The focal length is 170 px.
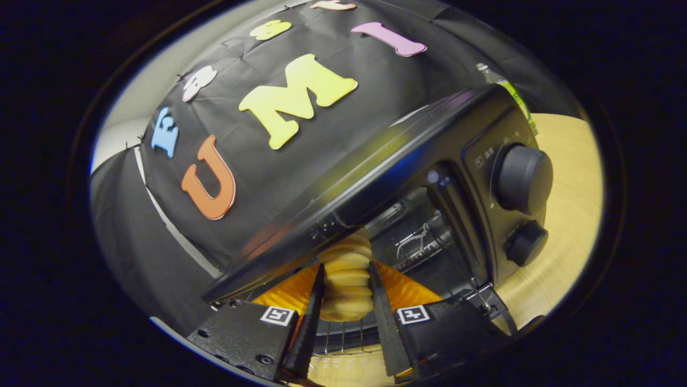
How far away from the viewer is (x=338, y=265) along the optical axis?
0.399 feet

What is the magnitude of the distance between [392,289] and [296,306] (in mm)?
60

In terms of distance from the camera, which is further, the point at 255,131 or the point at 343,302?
the point at 255,131

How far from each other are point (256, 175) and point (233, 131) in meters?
0.24

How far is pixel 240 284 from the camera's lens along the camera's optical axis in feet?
0.31

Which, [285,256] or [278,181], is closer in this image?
[285,256]

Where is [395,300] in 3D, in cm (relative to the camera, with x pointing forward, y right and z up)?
(7.9, 2.7, -6.9)

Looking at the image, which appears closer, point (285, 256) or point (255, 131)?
point (285, 256)

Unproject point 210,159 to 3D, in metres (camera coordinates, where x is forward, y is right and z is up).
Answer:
(0.520, -0.567, 0.170)

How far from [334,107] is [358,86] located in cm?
12.5

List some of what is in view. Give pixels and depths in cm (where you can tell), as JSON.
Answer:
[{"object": "light wood-grain table", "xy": [569, 215]}, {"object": "clear bottle", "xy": [510, 92]}, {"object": "rack", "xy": [343, 338]}, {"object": "pastry", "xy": [346, 279], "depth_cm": 10.9}, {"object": "toaster oven", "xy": [429, 177]}]

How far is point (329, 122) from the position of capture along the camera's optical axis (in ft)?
1.64

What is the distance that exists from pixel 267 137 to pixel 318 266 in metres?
0.54

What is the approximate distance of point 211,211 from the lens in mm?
551

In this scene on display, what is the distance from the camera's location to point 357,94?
47.8 cm

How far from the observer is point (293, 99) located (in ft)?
1.59

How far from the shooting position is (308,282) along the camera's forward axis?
4.12 inches

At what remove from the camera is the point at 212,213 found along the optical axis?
0.55 metres
